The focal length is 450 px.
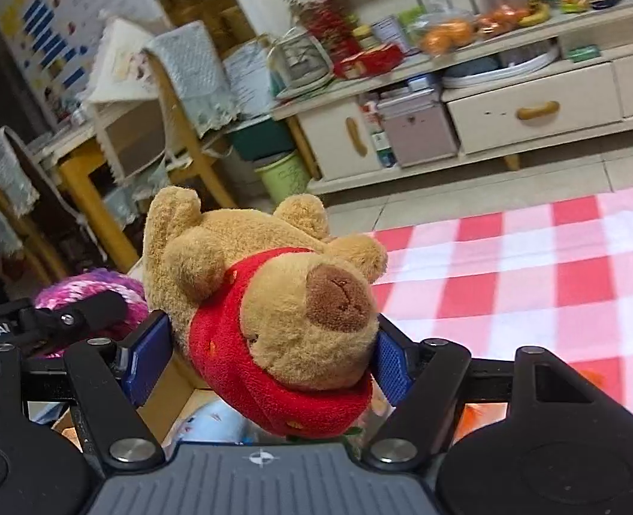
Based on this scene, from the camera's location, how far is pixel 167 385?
0.37m

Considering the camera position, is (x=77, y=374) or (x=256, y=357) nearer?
(x=77, y=374)

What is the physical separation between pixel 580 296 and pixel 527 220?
4.71 inches

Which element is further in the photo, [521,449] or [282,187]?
[282,187]

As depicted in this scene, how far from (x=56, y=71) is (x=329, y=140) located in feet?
6.41

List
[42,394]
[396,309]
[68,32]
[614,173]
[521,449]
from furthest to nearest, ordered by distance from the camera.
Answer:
[68,32], [614,173], [396,309], [42,394], [521,449]

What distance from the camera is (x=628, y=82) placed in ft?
3.04

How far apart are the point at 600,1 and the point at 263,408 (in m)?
1.31

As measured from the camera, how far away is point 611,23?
0.89 meters

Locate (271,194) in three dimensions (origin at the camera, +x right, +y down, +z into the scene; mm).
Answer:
(-172, -239, 1714)

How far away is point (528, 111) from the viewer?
1083mm

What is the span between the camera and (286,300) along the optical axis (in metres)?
0.11

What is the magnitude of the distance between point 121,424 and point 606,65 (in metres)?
1.28

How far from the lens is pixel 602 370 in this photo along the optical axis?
0.24 meters

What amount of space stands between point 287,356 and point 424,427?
53 millimetres

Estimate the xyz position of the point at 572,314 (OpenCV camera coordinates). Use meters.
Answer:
(0.187, 0.044, 0.289)

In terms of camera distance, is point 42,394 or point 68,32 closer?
point 42,394

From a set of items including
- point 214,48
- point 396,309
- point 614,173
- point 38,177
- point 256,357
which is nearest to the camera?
point 256,357

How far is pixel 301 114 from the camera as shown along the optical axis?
1.42 meters

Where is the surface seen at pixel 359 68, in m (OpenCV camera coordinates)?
(0.133, -0.541, 1.223)

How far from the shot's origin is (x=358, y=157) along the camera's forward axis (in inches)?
56.78

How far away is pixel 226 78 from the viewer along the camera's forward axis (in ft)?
5.34

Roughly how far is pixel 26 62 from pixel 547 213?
3140 millimetres
